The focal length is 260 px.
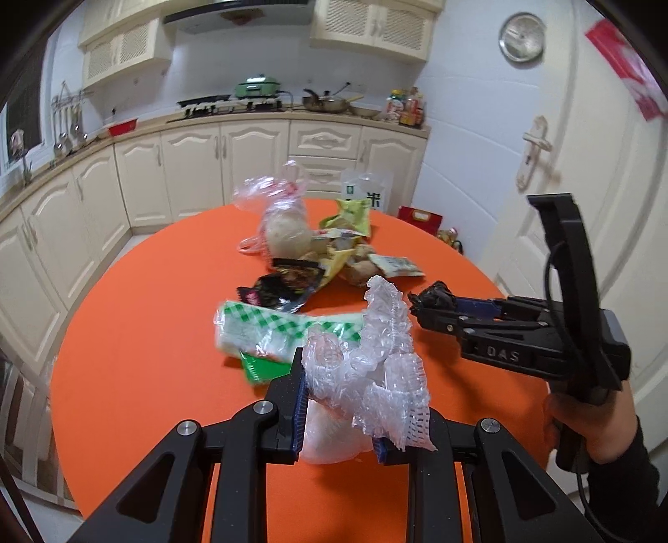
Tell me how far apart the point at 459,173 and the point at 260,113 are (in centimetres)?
111.9

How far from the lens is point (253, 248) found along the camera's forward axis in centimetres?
37.1

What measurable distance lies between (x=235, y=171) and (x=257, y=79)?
68.0cm

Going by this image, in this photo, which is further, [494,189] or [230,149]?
[230,149]

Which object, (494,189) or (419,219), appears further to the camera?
(419,219)

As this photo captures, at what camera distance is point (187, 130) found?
1153 millimetres

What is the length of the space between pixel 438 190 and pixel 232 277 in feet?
4.61

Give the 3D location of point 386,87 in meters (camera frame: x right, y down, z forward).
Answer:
(0.346, -1.454, 1.454)

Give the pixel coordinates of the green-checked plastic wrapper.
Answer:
(267, 334)

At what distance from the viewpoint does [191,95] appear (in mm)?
1306

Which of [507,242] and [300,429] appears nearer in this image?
[300,429]

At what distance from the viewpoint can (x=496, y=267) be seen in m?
0.76

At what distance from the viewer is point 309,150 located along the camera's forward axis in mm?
1370

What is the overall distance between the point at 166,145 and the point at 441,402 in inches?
70.75

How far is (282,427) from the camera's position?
72 millimetres

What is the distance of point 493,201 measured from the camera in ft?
3.15

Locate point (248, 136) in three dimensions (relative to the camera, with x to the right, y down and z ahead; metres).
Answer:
(-0.512, -0.886, 1.259)

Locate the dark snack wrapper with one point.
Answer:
[288,287]

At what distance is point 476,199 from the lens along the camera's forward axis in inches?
42.12
